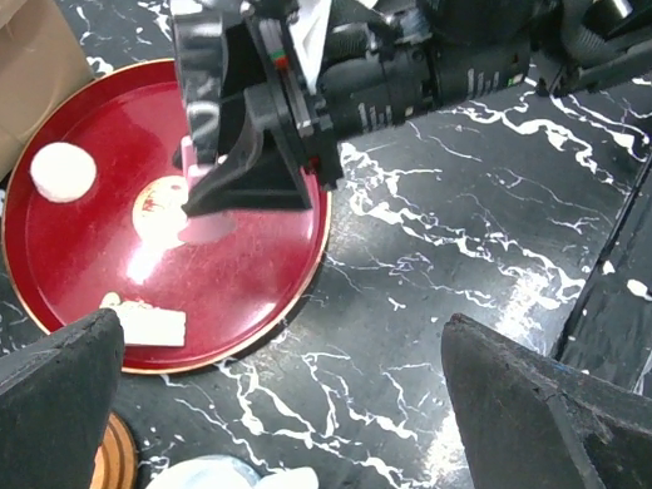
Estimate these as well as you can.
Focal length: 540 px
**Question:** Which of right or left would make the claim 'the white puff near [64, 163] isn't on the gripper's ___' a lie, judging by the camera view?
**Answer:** left

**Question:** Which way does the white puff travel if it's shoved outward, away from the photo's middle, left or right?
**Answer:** left

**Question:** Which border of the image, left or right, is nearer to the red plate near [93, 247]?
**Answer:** left

